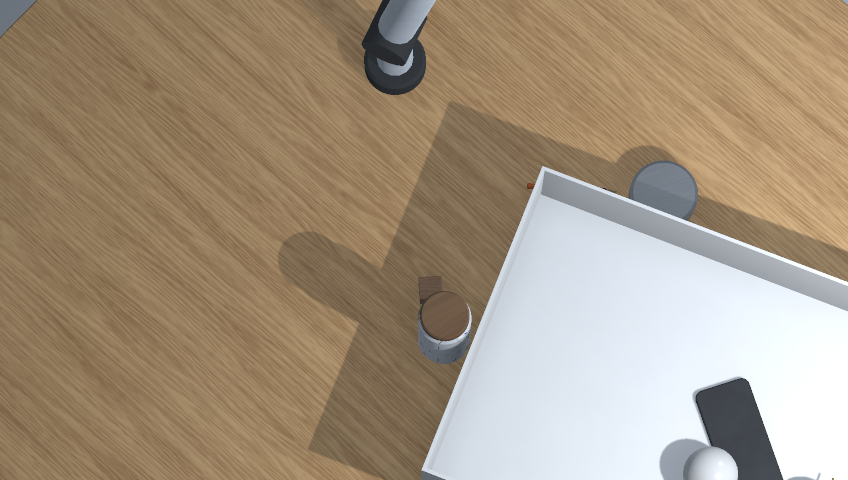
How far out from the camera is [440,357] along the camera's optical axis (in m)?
3.725

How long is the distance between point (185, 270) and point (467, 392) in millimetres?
382

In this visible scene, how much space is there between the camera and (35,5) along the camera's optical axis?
3876 mm

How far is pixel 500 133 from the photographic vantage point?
383.9cm

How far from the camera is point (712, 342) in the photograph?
3775 millimetres

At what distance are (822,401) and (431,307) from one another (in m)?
0.510

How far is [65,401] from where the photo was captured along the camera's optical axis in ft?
12.331

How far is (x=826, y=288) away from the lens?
3720 millimetres

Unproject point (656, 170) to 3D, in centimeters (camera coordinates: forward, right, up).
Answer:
(379.2, 28.8, 8.6)

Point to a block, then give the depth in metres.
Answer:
(429,286), 3.764 metres

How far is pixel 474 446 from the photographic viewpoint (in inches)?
147.40

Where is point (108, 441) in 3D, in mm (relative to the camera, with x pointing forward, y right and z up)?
(3747, -386, -247)

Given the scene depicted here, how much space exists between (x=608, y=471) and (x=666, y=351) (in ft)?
0.547

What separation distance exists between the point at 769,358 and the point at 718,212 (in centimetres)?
19.5

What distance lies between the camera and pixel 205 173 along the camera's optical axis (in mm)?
3826
